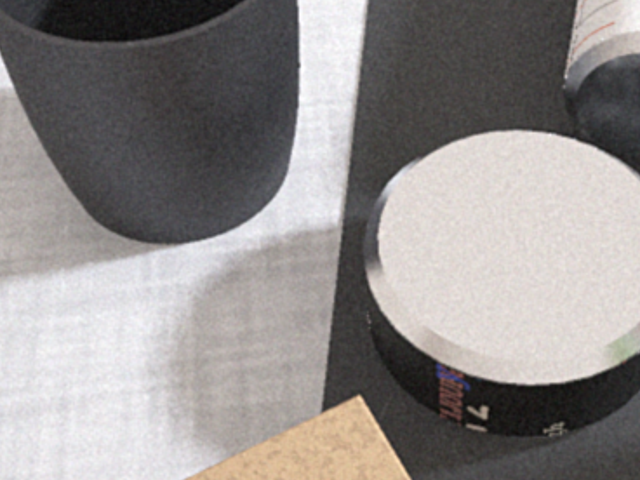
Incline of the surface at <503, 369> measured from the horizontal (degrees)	45 deg
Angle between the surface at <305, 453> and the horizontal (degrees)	0 deg
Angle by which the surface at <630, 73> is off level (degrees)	90 deg
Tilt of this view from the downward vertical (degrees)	39 deg
